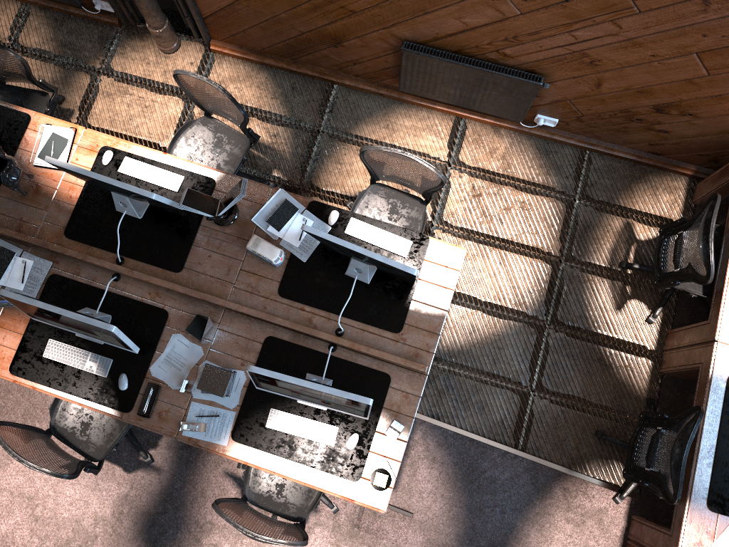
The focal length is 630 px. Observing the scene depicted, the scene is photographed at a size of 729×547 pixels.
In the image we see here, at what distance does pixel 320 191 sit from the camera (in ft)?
16.5

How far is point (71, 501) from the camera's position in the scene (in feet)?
14.9

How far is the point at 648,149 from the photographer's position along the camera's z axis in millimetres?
4901

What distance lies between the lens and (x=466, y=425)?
463 centimetres

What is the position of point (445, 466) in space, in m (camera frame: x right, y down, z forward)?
(0.58, 1.40, 4.57)

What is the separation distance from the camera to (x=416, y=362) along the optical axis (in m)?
4.00

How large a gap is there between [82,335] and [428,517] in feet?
8.73

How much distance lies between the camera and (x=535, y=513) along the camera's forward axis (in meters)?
4.50

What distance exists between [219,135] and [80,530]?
3009mm

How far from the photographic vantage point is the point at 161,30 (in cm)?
498

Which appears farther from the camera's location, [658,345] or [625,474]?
[658,345]

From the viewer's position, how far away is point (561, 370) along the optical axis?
4.71 meters

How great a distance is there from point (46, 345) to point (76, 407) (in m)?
0.49

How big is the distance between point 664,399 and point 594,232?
4.40 ft

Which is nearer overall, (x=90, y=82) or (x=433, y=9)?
(x=433, y=9)

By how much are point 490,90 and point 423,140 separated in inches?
28.4

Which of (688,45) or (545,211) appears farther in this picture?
(545,211)

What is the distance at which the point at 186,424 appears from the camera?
154 inches

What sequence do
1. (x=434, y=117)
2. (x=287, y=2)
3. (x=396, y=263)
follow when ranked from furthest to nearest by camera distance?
(x=434, y=117), (x=287, y=2), (x=396, y=263)

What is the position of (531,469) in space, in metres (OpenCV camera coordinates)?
(1.21, 1.41, 4.56)

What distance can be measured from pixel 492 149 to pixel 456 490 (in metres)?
2.64

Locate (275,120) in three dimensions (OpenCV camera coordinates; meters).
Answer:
(-0.72, -1.25, 5.16)

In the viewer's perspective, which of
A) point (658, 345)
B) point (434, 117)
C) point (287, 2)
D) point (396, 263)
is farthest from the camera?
point (434, 117)
